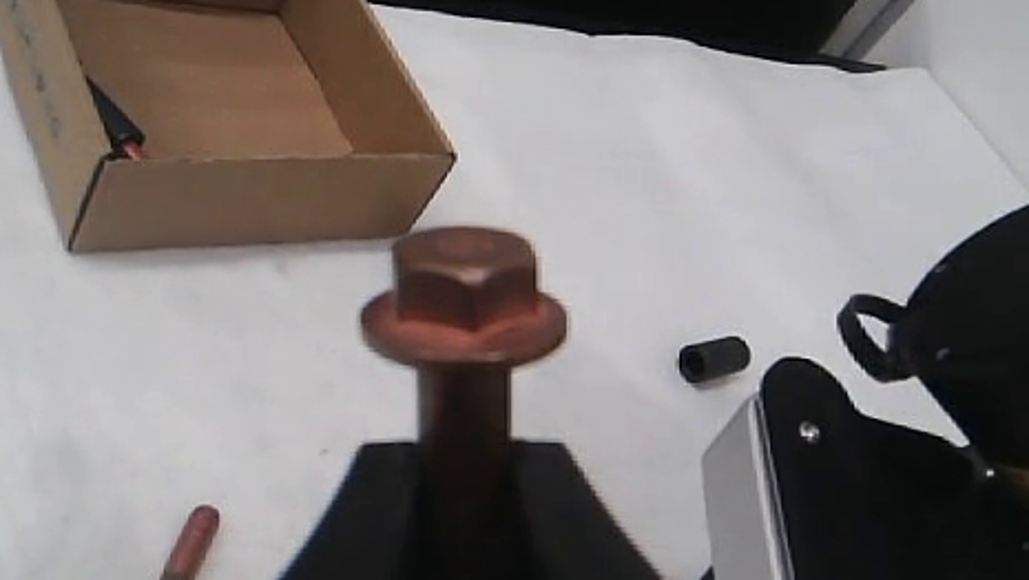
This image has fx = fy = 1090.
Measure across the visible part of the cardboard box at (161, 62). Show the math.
Real size ≈ 15.7 cm
Edges: (7, 70), (391, 52)
Size in the image = √((391 - 7)² + (70 - 52)²) = 384 px
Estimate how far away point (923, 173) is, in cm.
80.0
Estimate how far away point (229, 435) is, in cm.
37.1
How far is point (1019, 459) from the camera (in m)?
0.23
